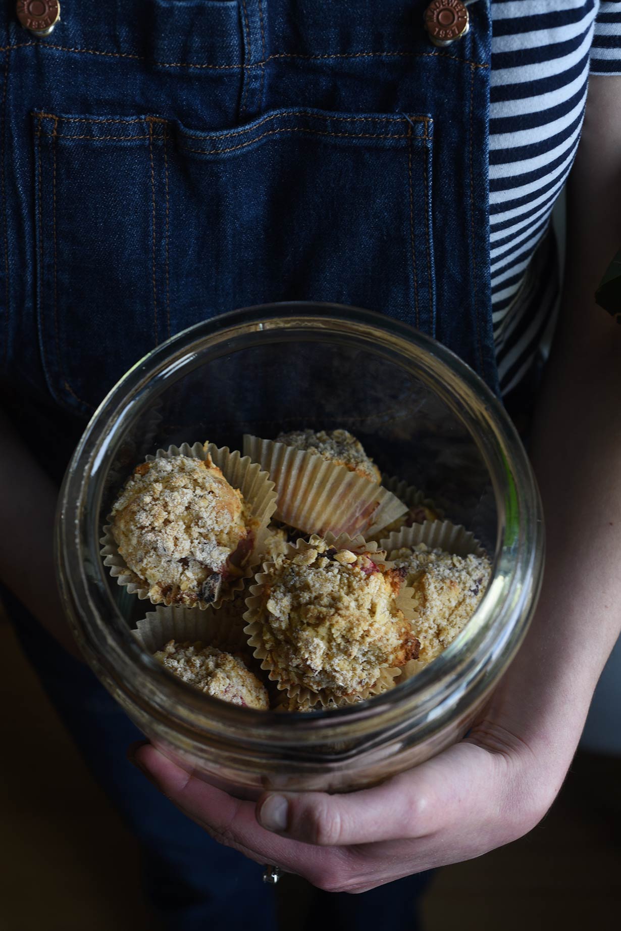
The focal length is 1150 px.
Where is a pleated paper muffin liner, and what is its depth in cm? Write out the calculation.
Location: (236, 479)
Opposite edges: (125, 587), (263, 471)
Apparent span = √((263 - 125)² + (587 - 471)²) = 180 px
Actual span ≈ 5.5 cm
Distance = focal length × actual span / apparent span = 1150 × 5.5 / 180 = 35.1 cm
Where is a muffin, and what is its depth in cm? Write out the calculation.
Location: (329, 618)
Opposite edges: (253, 587), (417, 653)
Apparent span = √((417 - 253)² + (653 - 587)²) = 177 px
Actual span ≈ 5.0 cm
Distance = focal length × actual span / apparent span = 1150 × 5.0 / 177 = 32.5 cm
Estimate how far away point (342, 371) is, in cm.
37.8
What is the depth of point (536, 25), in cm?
37.7
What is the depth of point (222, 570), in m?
0.34
